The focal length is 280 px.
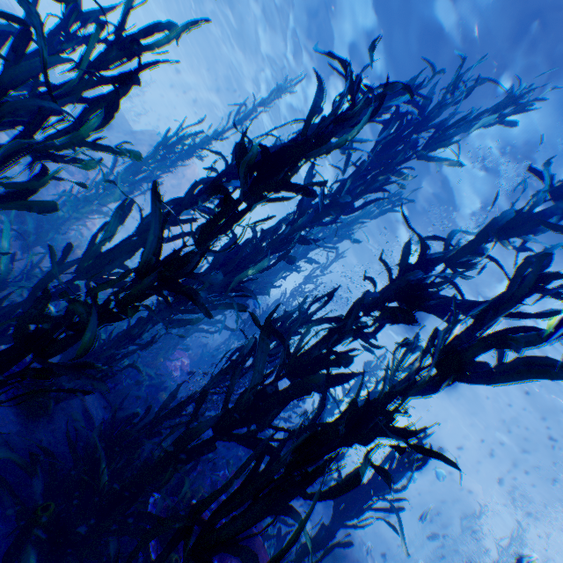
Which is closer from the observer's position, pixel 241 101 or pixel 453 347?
pixel 453 347

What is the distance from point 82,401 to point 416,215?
48.3 ft

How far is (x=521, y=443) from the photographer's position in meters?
18.6

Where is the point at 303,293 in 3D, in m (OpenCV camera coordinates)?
(0.81, 0.45, 10.58)

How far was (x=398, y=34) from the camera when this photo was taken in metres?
9.45

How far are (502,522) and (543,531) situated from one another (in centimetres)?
1113

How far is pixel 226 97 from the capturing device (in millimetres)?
27047

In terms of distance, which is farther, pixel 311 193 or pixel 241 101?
pixel 241 101

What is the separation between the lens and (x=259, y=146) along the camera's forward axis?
1819mm

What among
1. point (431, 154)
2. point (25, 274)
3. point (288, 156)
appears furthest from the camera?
point (431, 154)

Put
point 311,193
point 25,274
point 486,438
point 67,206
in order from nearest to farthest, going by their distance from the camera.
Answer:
1. point 311,193
2. point 25,274
3. point 67,206
4. point 486,438

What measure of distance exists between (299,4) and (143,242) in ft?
49.8

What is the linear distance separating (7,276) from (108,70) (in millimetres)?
3633

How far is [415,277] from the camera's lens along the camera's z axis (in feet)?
8.30

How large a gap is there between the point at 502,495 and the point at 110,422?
38.8m

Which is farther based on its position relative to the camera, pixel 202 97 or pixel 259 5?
pixel 202 97

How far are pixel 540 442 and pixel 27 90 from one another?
83.0ft

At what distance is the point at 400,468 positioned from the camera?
14.9 ft

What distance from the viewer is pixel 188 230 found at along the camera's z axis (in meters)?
19.0

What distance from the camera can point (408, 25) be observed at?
9.00 metres

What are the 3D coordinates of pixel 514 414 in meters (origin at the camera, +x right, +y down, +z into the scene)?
(14.22, 8.14, 17.20)

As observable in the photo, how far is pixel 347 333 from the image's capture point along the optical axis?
258cm

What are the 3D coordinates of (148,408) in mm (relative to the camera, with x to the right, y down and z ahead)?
(-1556, 1484, 3287)
